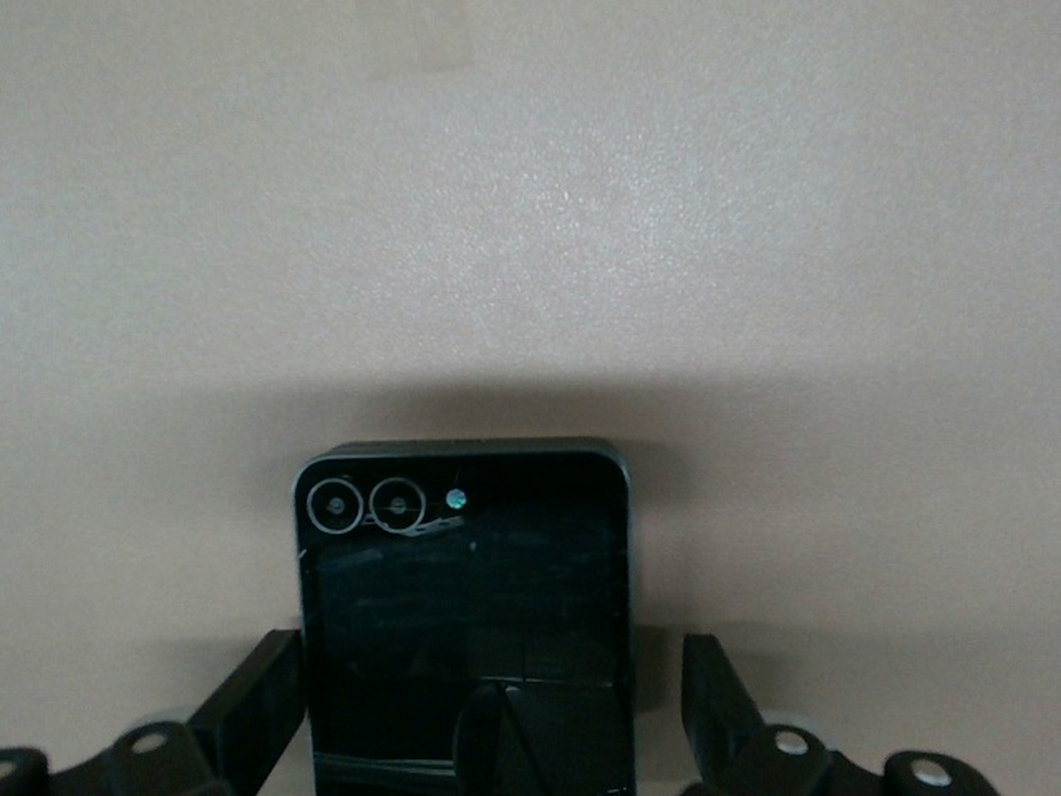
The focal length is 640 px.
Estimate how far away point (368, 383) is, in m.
0.144
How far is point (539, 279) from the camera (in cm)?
14.0
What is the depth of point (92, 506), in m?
0.150
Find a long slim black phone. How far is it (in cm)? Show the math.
Pixel: (466, 571)
Edge pixels: (304, 622), (629, 617)
Size in pixels = √((629 - 304)² + (622 - 617)²) = 325 px
Actual size ≈ 6.7 cm
Depth = focal length × actual size / size in pixels = 640 × 6.7 / 325 = 13.2 cm
